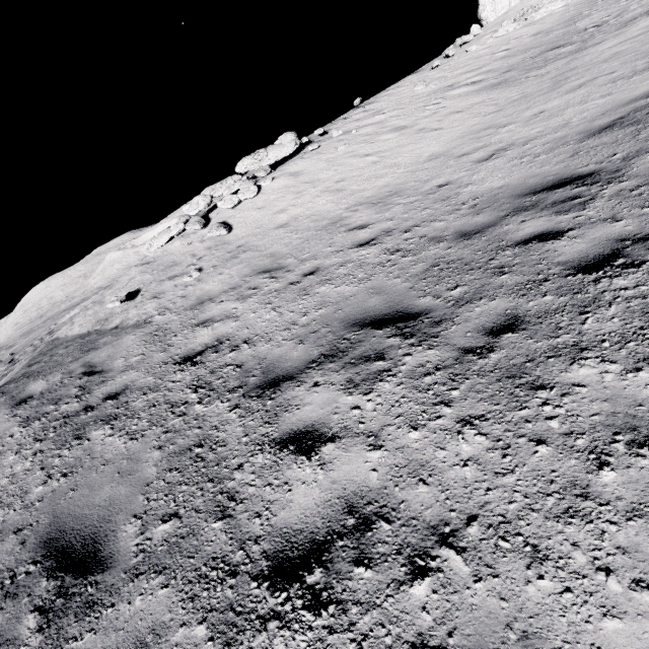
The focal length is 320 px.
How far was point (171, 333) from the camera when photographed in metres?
6.76

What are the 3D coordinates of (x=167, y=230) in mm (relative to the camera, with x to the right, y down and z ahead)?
(-6499, -3891, 13461)

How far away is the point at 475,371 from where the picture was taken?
3.00 meters

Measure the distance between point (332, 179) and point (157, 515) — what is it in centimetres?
1092

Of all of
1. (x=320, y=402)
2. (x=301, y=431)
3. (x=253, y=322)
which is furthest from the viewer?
(x=253, y=322)

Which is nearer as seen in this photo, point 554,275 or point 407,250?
point 554,275

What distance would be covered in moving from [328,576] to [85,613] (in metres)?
2.04

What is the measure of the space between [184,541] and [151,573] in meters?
0.30

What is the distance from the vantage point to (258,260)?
849 centimetres

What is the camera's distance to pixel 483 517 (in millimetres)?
2068

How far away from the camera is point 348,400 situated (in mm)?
3396

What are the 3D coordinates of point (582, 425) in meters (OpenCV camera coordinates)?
(1.79, 0.70, 2.25)

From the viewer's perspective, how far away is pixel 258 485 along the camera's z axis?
9.89 ft

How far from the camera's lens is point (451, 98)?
13609mm

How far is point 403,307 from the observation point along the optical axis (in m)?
4.42

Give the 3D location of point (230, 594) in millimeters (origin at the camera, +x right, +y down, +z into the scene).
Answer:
(-672, 1936, 2324)

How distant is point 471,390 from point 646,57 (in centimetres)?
1219

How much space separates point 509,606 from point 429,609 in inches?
16.5

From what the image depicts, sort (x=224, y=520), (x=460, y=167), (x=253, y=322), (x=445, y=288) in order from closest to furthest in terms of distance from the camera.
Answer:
(x=224, y=520) → (x=445, y=288) → (x=253, y=322) → (x=460, y=167)

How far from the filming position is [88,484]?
3.89m

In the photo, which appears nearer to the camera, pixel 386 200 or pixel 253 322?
pixel 253 322

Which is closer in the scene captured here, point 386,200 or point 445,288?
point 445,288

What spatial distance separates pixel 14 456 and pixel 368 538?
554 cm
